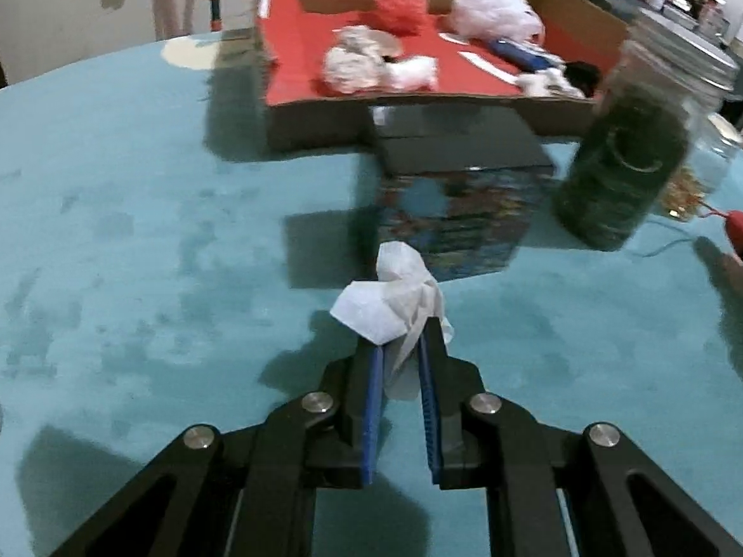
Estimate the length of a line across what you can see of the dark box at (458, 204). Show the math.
Real span ~ 7.2 cm
Endpoints: (456, 278), (462, 103)
Apparent span = sqrt((462 - 456)**2 + (278 - 103)**2) = 175 px
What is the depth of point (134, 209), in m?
0.167
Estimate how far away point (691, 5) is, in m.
1.006
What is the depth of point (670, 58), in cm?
11.9
